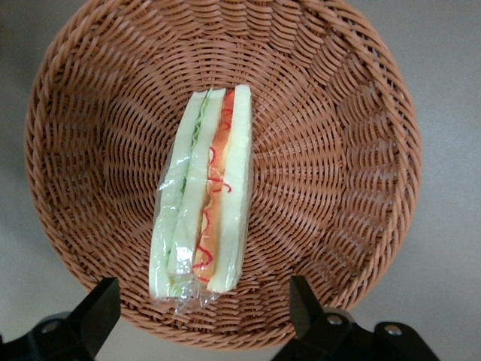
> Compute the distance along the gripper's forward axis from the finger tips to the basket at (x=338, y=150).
It's 87 mm.
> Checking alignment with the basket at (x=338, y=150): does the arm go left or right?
Right, as far as I can tell.
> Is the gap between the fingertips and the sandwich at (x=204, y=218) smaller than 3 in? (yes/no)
yes
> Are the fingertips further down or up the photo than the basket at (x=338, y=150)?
In the photo, the fingertips appear further down.
